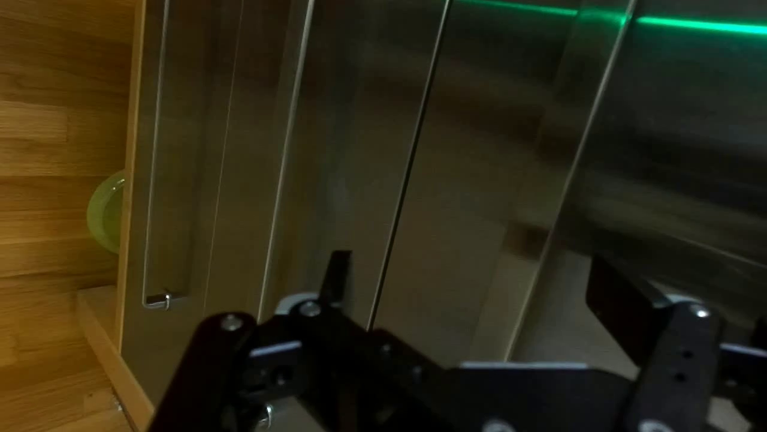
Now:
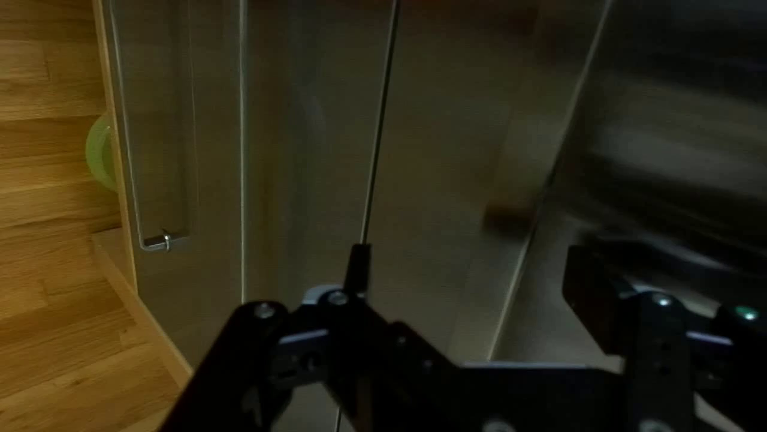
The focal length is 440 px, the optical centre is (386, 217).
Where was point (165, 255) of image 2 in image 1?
[162, 314]
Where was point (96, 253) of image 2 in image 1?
[79, 310]
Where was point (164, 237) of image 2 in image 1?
[165, 296]
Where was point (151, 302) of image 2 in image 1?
[135, 361]
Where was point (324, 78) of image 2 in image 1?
[350, 165]
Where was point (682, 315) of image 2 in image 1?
on the gripper
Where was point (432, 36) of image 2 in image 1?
[445, 143]
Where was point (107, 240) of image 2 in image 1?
[93, 298]
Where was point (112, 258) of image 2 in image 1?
[96, 315]
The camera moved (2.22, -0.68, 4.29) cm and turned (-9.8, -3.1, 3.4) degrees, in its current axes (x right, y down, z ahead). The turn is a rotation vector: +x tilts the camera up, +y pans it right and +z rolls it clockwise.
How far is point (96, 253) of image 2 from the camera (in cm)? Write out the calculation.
In image 1: (79, 310)
Lens distortion: small
With the camera's turn undone = (79, 310) rotated by (9.8, 3.1, -3.4) degrees = (123, 248)
Shift in x = 123 − 96 = 27 px
Pixels from centre = 123 − 386 = -263 px
Depth = (focal length × move right − pixels from centre × move ahead) / shift = (440 × 2.22 − (-263) × 4.29) / 27 = (976.8 − (-1128.27)) / 27 = 2105.07 / 27 = 78.0 cm
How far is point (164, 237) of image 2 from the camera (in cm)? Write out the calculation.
In image 1: (165, 296)
Lens distortion: small
With the camera's turn undone = (165, 296) rotated by (9.8, 3.1, -3.4) degrees = (200, 231)
Shift in x = 200 − 164 = 36 px
Pixels from centre = 200 − 386 = -186 px
Depth = (focal length × move right − pixels from centre × move ahead) / shift = (440 × 2.22 − (-186) × 4.29) / 36 = (976.8 − (-797.94)) / 36 = 1774.74 / 36 = 49.3 cm
